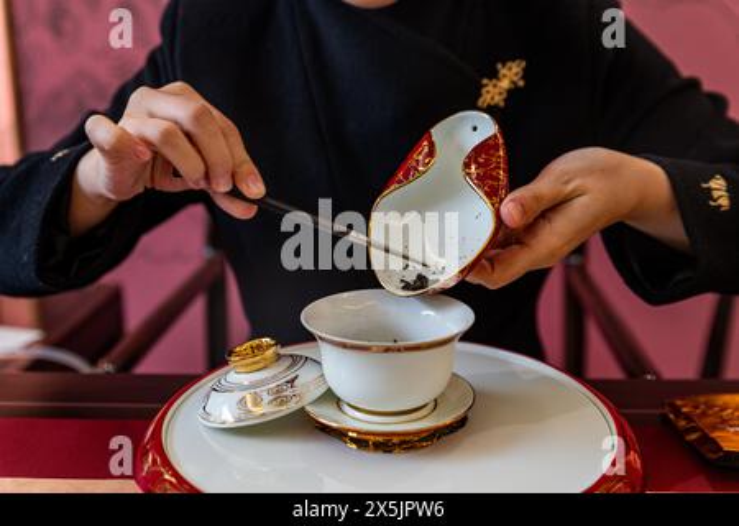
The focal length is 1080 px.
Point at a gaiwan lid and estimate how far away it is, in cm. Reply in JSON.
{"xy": [261, 387], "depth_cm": 67.4}
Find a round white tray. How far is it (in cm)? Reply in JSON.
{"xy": [477, 457], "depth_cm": 64.6}
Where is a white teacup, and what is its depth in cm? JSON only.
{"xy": [388, 347], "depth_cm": 62.7}
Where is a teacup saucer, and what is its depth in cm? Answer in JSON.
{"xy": [394, 429], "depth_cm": 64.8}
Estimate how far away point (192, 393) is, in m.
0.726
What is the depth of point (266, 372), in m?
0.687
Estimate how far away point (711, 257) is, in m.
0.811
